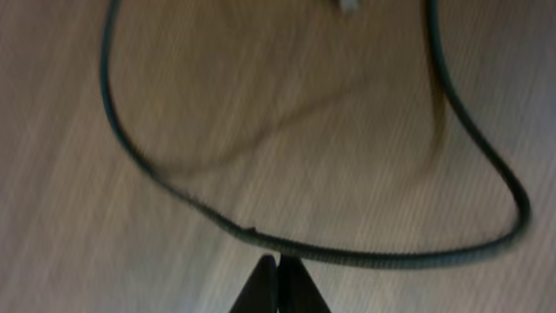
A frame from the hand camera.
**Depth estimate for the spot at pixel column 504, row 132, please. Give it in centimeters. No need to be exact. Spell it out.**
fourteen centimetres

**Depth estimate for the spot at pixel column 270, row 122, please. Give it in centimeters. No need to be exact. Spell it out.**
seventeen centimetres

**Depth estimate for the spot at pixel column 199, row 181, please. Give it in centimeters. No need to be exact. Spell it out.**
eighteen centimetres

